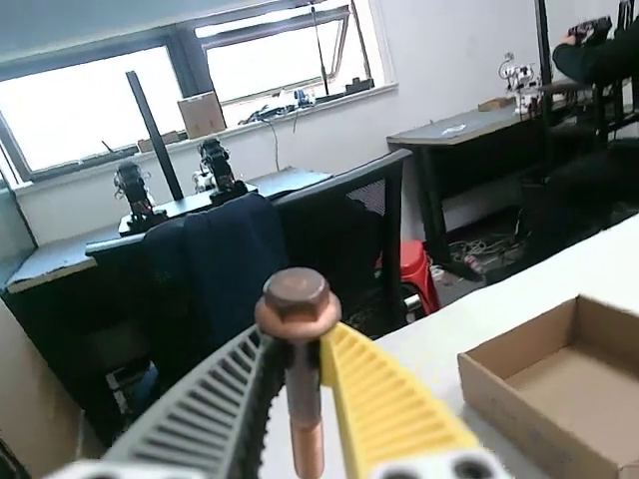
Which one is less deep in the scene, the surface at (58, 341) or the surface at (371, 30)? surface at (58, 341)
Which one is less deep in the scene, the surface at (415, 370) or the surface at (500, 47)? surface at (415, 370)
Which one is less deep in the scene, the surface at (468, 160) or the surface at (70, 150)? surface at (70, 150)
